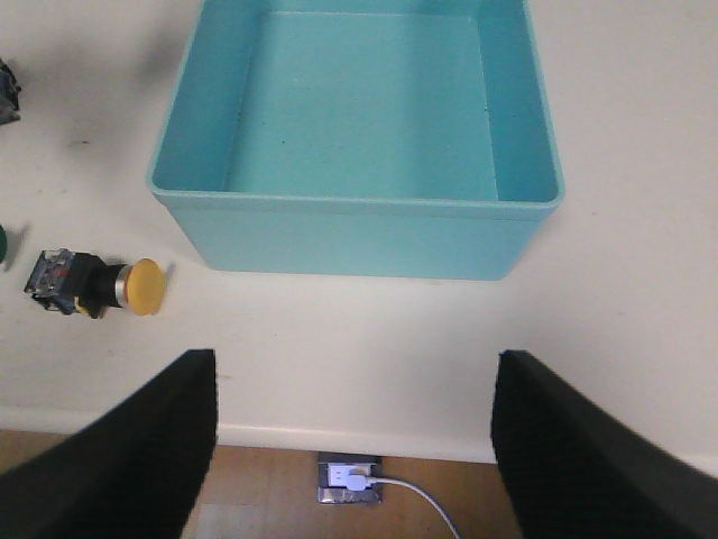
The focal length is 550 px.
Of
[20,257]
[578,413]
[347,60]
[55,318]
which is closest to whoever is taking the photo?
[578,413]

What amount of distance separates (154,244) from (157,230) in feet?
0.040

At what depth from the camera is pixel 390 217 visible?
320 millimetres

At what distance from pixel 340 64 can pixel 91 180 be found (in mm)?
237

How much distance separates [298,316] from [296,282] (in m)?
0.026

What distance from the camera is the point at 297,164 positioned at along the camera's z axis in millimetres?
448

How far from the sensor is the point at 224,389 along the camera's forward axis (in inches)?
14.04

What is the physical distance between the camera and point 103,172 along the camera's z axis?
44.8cm

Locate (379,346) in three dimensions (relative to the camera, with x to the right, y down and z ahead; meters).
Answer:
(0.016, 0.060, 0.371)

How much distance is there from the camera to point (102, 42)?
0.526 metres

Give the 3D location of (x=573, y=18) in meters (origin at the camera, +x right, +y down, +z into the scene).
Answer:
(0.212, -0.231, 0.542)

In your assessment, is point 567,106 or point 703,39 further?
point 703,39

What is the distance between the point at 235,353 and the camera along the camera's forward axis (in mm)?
369

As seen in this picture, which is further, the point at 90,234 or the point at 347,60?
the point at 347,60

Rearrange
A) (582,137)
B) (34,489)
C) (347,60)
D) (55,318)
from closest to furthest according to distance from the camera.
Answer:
(34,489), (55,318), (582,137), (347,60)

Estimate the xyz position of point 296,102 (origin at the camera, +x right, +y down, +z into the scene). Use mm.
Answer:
(-51, -134, 483)

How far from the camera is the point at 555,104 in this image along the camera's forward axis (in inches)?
19.06

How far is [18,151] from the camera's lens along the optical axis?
1.501ft

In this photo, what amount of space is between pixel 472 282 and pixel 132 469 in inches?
13.39

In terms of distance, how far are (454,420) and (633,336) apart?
5.39 inches

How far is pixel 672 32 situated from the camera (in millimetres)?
532

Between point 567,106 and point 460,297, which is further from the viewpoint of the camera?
point 567,106

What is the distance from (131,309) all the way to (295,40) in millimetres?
300
